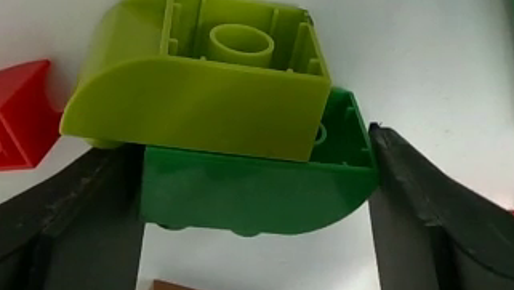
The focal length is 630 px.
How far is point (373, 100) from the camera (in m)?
0.158
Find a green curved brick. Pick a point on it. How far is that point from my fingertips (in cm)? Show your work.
Where the fingertips would meet: pixel (259, 139), depth ≈ 14.9 cm
Green curved brick: pixel (188, 69), depth ≈ 11.1 cm
Forward = object depth − fingertip depth = 11.1 − 14.9 = -3.8 cm
Right of the fingertips ≈ -1.1 cm
Down from the fingertips ≈ -1.7 cm
Straight-line distance = √(forward² + right² + down²) = √((-3.8)² + (-1.1)² + (-1.7)²) = 4.3 cm
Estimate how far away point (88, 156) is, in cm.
12.1
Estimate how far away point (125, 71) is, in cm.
11.1
